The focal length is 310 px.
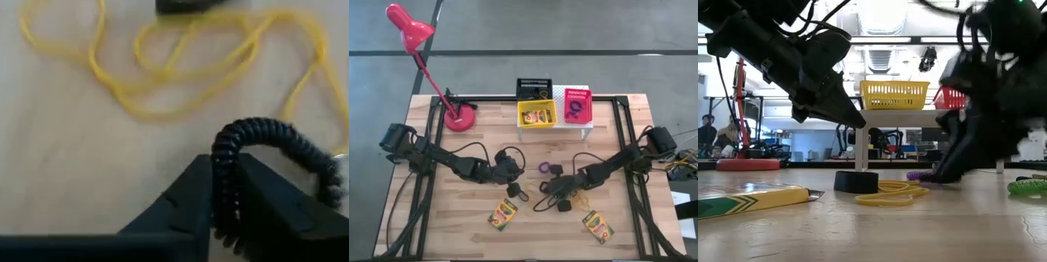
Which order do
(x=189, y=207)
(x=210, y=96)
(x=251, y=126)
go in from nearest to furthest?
(x=189, y=207), (x=251, y=126), (x=210, y=96)

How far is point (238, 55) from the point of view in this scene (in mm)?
146

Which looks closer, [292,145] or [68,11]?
[292,145]

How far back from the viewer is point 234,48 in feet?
0.483

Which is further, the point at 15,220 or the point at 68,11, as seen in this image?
the point at 68,11

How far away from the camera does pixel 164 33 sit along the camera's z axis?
0.150m

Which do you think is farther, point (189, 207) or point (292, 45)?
point (292, 45)

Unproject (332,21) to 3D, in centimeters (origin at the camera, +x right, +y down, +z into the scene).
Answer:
(8.2, -5.6, 15.4)

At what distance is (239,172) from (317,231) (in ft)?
0.133

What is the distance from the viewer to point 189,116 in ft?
0.438

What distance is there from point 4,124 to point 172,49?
3.05 inches

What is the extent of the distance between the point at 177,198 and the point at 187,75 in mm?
79

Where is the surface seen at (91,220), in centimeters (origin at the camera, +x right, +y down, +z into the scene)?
(-2.9, 3.2, 11.6)

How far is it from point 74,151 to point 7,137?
0.028 meters

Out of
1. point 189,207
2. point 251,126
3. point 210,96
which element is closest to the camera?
point 189,207

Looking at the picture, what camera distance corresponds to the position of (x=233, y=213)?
0.096 m

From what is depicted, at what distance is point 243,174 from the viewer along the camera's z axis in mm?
91

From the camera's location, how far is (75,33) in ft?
0.490

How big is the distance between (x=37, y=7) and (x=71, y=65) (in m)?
0.039

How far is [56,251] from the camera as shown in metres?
0.037

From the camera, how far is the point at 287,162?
0.123 m

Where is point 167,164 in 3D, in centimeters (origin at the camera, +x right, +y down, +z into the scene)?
(-0.2, 1.3, 12.4)
